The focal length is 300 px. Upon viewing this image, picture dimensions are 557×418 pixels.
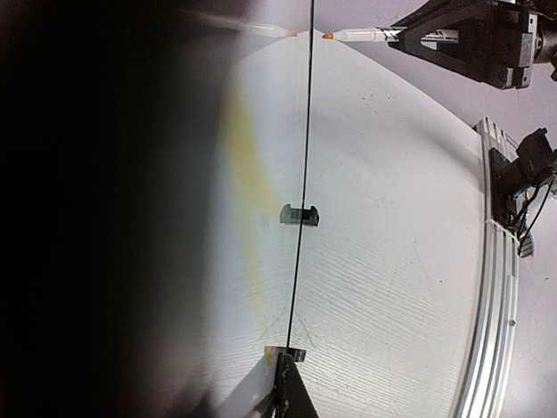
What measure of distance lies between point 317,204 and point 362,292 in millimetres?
120

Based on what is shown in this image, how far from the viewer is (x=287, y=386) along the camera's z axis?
6.9 centimetres

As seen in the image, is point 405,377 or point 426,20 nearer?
point 426,20

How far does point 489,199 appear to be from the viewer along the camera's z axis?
1.546 ft

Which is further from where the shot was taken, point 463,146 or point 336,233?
point 463,146

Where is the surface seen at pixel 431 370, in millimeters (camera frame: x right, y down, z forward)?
(196, 206, 317)

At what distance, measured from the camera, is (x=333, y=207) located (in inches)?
14.84

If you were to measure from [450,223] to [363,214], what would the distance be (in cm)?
16.6

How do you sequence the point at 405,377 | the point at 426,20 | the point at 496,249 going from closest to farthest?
the point at 426,20
the point at 405,377
the point at 496,249

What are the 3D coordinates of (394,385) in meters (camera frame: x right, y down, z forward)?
(0.137, 0.208, 0.300)

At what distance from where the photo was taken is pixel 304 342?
29.9 cm

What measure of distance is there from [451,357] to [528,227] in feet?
1.140

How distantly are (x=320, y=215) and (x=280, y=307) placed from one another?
0.122 meters

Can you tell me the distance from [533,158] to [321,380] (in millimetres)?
499

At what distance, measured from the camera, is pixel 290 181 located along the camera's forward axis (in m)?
0.373

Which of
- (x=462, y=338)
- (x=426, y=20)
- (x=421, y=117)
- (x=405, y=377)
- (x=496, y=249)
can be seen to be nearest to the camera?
(x=426, y=20)

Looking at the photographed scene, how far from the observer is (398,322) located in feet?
1.099

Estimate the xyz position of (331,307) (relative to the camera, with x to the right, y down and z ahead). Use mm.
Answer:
(60, 110, 322)

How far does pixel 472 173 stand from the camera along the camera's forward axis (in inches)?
19.71

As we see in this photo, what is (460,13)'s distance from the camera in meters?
0.151

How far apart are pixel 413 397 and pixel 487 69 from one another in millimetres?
355

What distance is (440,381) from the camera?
314mm

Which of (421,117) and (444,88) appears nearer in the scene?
(421,117)
